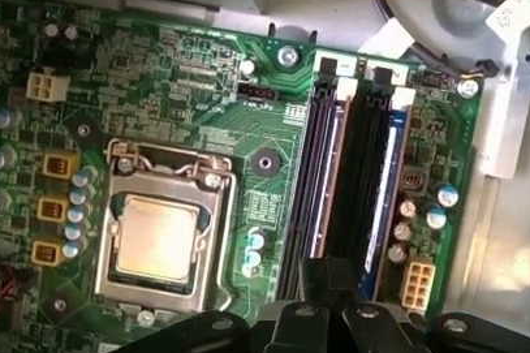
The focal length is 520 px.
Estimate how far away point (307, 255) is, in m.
0.198
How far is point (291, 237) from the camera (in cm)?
20.5
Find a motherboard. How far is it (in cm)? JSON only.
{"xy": [104, 173], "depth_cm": 20.8}
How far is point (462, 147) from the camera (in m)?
0.207
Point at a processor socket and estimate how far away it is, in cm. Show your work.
Position in the image: (171, 196)
Endpoints: (161, 309), (176, 149)
Size in the image = sqrt((176 - 161)^2 + (309 - 149)^2) = 161 px
Actual size: about 6.7 cm
Distance = focal length * actual size / size in the image = 520 * 6.7 / 161 = 21.6 cm
